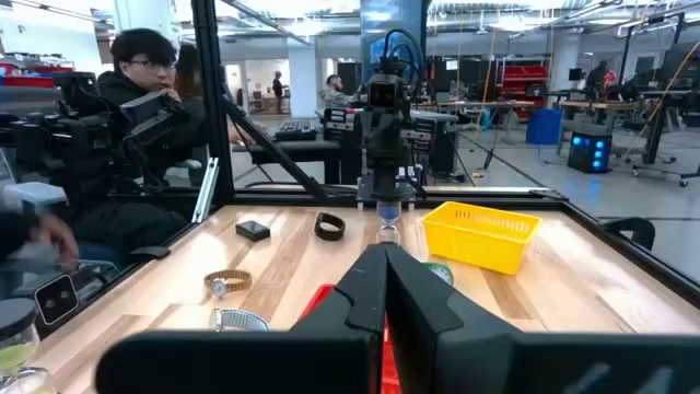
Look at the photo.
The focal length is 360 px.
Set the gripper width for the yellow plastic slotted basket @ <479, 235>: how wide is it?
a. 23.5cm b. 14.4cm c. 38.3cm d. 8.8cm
b.
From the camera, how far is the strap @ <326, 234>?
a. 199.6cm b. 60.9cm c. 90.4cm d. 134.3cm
b.
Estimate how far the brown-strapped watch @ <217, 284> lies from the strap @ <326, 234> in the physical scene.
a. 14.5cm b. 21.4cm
b.
